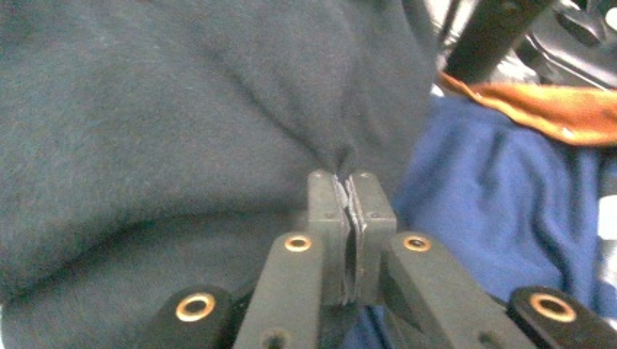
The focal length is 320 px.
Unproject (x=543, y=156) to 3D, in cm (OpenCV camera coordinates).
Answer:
(15.6, -1.2, 20.7)

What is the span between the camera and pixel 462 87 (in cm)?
30.8

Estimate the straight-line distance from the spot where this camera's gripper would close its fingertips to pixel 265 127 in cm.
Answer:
3.6

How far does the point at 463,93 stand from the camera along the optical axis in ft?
1.00

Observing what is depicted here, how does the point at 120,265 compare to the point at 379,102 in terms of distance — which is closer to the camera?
the point at 120,265

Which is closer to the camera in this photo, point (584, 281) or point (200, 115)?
point (200, 115)

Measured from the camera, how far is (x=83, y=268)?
0.313 feet

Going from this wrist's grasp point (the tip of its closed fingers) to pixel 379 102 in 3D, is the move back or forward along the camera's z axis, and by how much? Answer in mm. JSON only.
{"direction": "forward", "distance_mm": 50}

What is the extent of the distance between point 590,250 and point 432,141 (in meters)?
0.11

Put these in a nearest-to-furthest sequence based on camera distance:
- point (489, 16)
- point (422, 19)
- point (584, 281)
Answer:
point (584, 281)
point (422, 19)
point (489, 16)

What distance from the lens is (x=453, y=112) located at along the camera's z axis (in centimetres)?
27.0

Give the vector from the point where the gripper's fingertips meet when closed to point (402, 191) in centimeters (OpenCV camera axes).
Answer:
(5.3, 0.5, 10.0)

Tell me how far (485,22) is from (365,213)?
374 millimetres

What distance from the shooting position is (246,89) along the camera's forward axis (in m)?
0.12

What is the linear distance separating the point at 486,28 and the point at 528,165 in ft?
0.74

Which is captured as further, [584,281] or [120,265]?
[584,281]

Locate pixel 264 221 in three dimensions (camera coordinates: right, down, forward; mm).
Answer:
(-17, 19, 123)

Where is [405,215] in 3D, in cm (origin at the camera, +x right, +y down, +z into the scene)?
(6.1, 2.6, 19.7)

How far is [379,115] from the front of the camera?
0.16m

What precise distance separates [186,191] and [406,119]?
0.12 metres

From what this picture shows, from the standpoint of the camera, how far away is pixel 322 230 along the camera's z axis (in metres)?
0.08

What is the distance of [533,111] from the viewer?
0.25 metres

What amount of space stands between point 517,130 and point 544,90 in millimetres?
61

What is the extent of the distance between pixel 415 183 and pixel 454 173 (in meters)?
0.03

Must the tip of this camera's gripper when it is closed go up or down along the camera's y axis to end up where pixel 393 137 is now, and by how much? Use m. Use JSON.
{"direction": "up", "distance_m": 0.025}

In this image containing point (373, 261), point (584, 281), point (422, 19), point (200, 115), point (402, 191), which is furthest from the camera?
point (402, 191)

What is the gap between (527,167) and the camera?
203 millimetres
